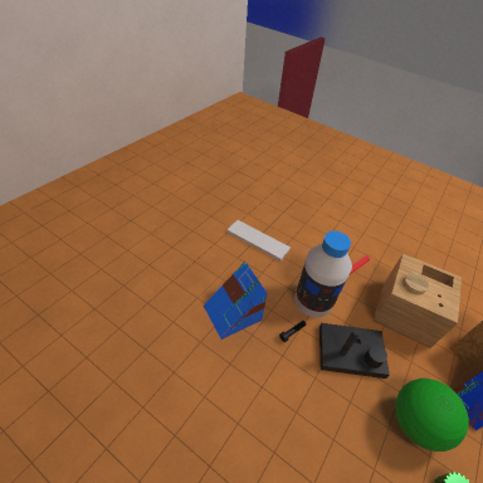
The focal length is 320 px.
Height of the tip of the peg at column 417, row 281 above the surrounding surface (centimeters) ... 0.8
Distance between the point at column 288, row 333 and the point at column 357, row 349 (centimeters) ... 8.6
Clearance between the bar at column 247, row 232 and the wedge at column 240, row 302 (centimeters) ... 7.6
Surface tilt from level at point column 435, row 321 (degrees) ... 89
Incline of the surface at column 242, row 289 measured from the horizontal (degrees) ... 47
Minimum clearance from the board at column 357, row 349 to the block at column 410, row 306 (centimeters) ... 1.6
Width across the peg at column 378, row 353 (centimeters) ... 2.2
